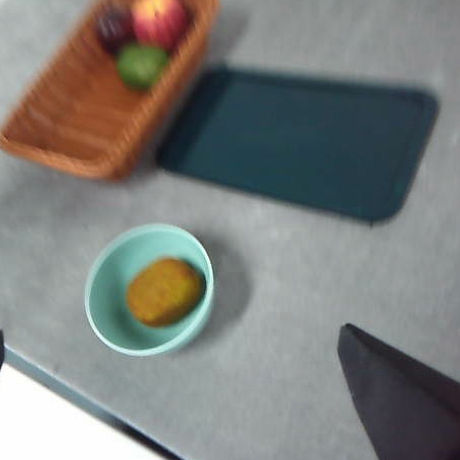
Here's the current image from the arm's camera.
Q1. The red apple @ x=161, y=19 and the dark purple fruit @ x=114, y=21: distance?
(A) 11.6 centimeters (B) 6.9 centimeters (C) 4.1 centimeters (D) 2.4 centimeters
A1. (B)

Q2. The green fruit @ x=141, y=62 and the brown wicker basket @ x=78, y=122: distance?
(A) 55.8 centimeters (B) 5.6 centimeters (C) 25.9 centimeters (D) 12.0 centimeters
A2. (D)

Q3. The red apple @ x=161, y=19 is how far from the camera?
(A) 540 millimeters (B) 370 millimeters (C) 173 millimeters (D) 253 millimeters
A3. (A)

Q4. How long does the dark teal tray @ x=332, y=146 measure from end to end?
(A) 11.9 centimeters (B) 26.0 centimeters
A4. (B)

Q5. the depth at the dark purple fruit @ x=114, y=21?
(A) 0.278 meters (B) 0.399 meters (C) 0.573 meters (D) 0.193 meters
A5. (C)

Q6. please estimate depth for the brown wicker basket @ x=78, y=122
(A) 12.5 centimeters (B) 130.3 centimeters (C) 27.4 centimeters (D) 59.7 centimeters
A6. (D)

